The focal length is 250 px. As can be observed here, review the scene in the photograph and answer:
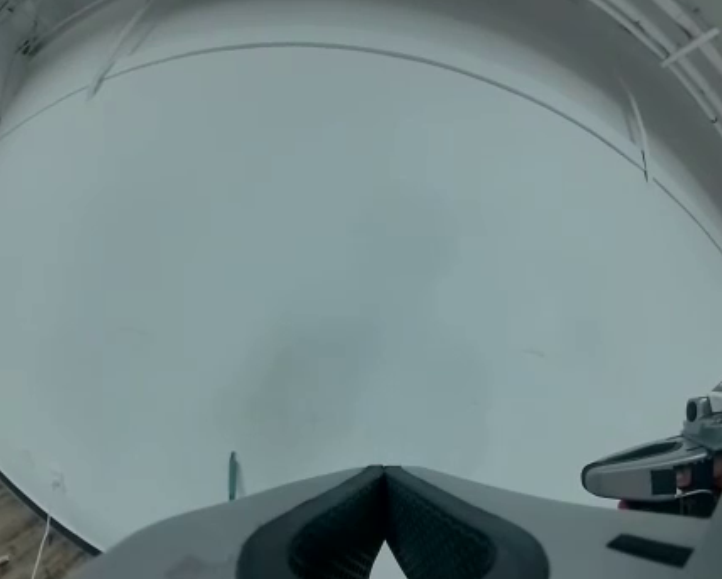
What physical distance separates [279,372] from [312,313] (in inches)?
6.55

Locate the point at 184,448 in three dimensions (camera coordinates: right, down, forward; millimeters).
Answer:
(-491, 405, 530)

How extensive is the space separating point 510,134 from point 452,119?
20.1 cm

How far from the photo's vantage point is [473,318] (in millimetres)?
623

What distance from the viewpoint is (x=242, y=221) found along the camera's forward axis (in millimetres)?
644

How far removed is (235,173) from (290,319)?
17.44 inches

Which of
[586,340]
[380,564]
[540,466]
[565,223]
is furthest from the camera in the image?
[565,223]

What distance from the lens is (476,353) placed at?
23.85 inches

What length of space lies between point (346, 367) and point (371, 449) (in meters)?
0.224

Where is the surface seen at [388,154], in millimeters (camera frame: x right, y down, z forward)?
(73, -380, 695)

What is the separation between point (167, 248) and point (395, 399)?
730mm

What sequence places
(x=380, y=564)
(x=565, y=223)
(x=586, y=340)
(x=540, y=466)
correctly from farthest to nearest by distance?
(x=565, y=223) → (x=586, y=340) → (x=540, y=466) → (x=380, y=564)

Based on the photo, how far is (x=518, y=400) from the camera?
583mm

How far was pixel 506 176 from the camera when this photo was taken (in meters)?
0.703

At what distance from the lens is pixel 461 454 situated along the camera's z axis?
553mm

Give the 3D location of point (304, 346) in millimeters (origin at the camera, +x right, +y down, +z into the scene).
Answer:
(-137, 135, 596)

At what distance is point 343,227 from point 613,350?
0.939m

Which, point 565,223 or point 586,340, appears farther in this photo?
point 565,223

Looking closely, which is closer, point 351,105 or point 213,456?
point 213,456

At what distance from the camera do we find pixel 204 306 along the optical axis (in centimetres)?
60.2

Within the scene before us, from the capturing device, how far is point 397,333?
24.01 inches

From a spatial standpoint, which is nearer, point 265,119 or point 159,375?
point 159,375

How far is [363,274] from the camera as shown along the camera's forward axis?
2.075ft
